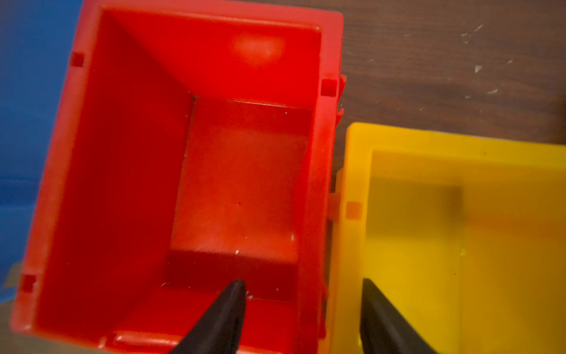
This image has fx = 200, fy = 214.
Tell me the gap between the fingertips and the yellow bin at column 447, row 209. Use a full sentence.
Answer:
The yellow bin at column 447, row 209 is located 14.8 cm from the end effector's fingertips.
